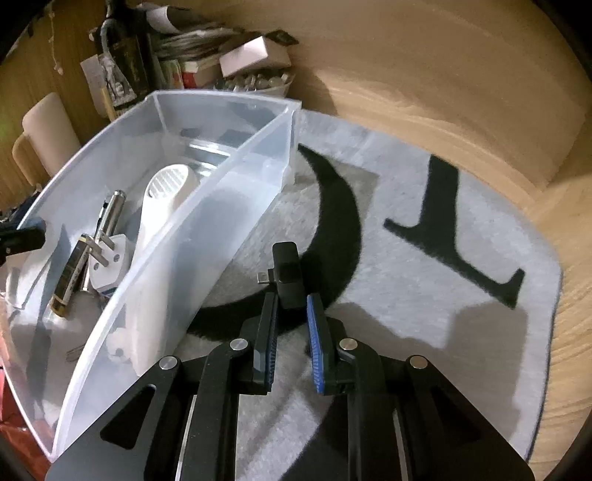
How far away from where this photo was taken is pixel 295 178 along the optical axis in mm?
199

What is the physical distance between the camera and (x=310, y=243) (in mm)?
165

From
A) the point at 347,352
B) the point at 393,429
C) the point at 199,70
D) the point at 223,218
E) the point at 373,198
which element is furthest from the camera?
the point at 199,70

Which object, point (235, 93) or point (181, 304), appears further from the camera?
point (235, 93)

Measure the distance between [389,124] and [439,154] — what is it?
8.6 centimetres

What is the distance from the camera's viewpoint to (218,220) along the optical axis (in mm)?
117

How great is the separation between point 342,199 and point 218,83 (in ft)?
0.784

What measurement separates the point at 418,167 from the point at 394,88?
0.398ft

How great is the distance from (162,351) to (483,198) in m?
0.327

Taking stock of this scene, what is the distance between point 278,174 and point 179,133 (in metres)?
0.130

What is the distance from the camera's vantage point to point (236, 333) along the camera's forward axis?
0.130m

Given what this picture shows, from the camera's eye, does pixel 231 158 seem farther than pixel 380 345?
No

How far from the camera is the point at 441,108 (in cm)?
21.0

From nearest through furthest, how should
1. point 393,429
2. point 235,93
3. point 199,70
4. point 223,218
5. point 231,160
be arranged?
point 393,429, point 231,160, point 223,218, point 235,93, point 199,70

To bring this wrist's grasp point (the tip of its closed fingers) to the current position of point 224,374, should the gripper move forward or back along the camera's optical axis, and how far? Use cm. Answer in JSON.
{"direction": "back", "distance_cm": 6.8}

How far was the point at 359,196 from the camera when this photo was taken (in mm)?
189

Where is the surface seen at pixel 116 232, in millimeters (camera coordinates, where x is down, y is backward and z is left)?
(-12, -164, 158)

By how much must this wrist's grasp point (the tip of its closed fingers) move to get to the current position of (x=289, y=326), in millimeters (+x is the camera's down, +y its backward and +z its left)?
(13, -5, 1)

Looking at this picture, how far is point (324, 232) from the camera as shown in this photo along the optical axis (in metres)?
0.170

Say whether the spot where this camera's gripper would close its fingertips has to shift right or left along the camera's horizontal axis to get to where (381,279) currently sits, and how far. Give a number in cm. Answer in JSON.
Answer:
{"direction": "right", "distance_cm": 6.3}

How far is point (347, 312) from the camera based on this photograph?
0.139m

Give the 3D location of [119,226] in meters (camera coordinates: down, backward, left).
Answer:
(-0.017, -0.167, 0.157)

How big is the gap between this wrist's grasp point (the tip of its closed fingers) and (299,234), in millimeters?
60

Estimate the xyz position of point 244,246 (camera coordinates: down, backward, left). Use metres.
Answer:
(0.000, -0.163, 0.032)

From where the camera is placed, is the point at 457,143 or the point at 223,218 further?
the point at 457,143

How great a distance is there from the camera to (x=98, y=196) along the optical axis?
158 millimetres

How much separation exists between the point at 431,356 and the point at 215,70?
394 millimetres
